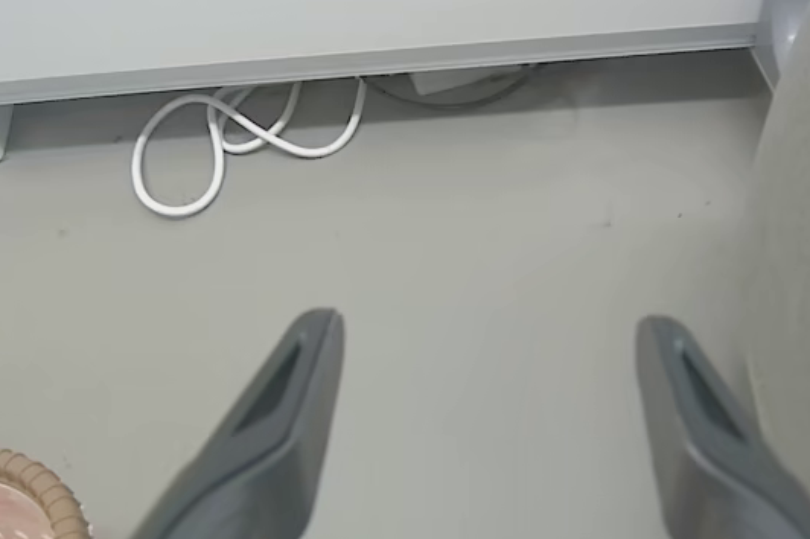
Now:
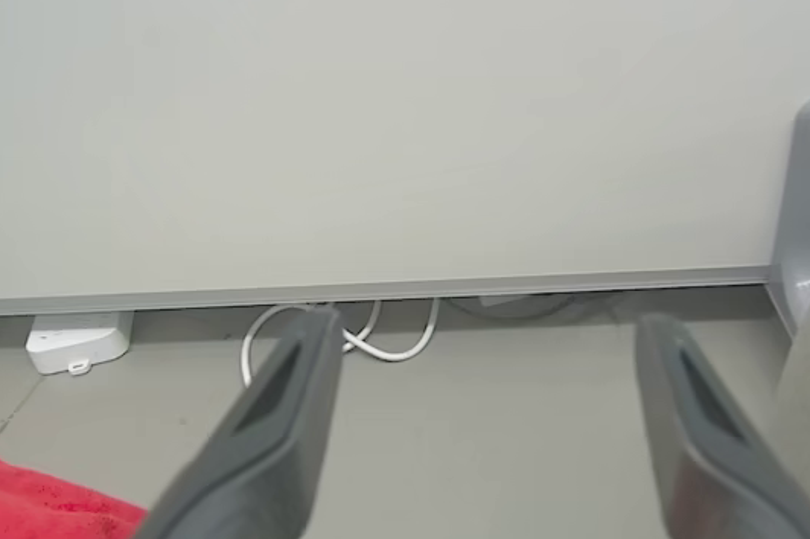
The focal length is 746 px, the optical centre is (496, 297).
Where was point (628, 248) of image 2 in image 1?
[585, 3]
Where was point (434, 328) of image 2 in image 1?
[361, 116]
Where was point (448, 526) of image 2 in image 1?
[372, 334]
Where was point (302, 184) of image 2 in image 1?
out of view
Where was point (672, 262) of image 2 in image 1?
[639, 21]
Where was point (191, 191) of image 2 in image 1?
out of view
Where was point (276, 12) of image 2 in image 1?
out of view
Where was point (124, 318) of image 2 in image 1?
out of view
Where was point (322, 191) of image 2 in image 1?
out of view
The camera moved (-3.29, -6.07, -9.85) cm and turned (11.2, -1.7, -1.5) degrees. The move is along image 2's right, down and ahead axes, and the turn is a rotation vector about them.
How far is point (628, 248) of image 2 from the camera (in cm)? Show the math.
Same point in image 1: (585, 3)
Lens distortion: small
Without the rotation = (585, 3) rotated by (-11.2, 1.7, 1.5) degrees = (608, 163)
Parallax in y = 163 − 248 = -85 px
Pixels from centre = 163 − 297 = -134 px
Depth = (focal length × move down − pixels from centre × move ahead) / parallax = (746 × (-6.07) − (-134) × (-9.85)) / (-85) = (-4528.22 − 1319.9) / (-85) = -5848.12 / (-85) = 68.8 cm
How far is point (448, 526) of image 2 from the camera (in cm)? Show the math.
Same point in image 1: (372, 334)
Lens distortion: small
Without the rotation = (372, 334) rotated by (-11.2, 1.7, 1.5) degrees = (389, 480)
Parallax in x = 389 − 448 = -59 px
Pixels from centre = 389 − 496 = -107 px
Depth = (focal length × move right − pixels from centre × move ahead) / parallax = (746 × (-3.29) − (-107) × (-9.85)) / (-59) = (-2454.34 − 1053.95) / (-59) = -3508.29 / (-59) = 59.5 cm
